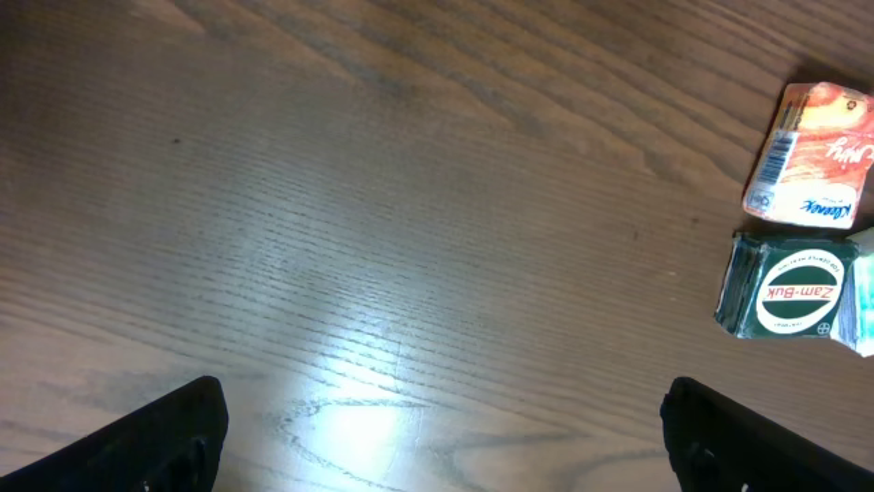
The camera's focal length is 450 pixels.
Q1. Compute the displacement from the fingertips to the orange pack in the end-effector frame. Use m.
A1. right 0.201, then up 0.015, then forward 0.163

